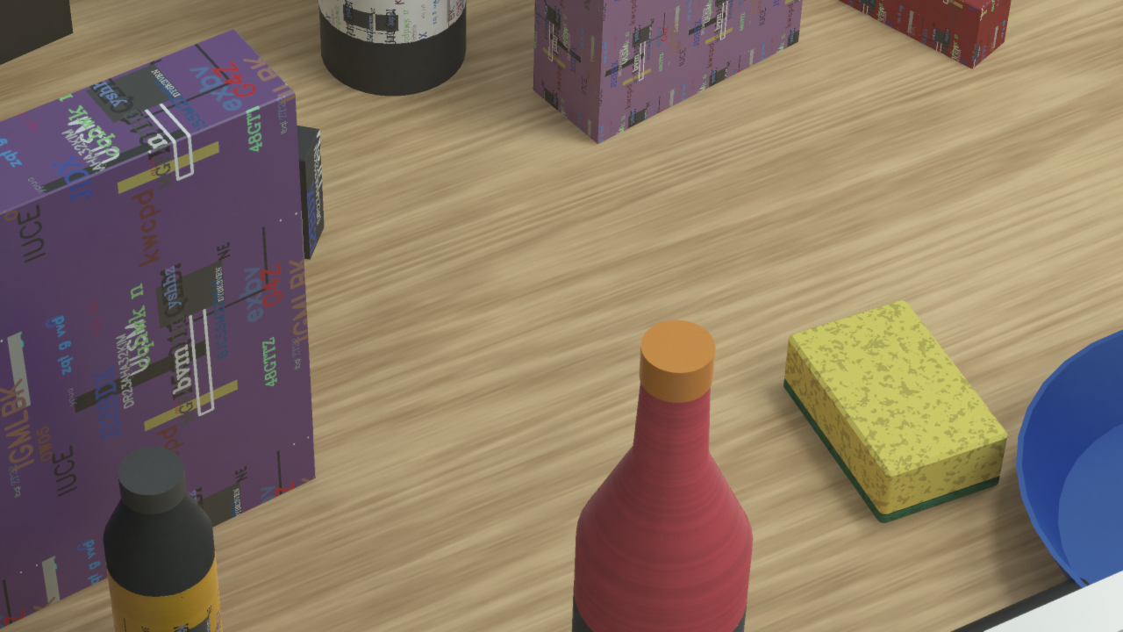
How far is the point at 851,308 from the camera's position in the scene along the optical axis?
162.6 centimetres

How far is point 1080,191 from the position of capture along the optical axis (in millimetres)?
1700

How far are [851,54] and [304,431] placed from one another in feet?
1.56

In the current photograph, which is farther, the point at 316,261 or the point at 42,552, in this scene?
the point at 316,261

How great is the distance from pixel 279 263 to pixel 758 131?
41.9 cm

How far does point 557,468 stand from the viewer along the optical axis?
153.5 cm

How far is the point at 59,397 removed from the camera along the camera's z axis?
137.2cm

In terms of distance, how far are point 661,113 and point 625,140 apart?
33 mm

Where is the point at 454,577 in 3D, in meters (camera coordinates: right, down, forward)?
(-0.054, 0.132, 1.480)

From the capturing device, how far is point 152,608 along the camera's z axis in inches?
53.59

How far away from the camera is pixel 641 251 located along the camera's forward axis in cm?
165.5

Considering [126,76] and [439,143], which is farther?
[439,143]

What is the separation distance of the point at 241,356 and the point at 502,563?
0.17 m

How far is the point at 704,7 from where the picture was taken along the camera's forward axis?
1.71 meters

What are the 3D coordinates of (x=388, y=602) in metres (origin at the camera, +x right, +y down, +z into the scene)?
(-0.087, 0.143, 1.468)

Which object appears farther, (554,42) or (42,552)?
(554,42)

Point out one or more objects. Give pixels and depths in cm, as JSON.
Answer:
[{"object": "bottle", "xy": [160, 550], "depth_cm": 134.1}]

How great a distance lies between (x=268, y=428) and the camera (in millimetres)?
1478
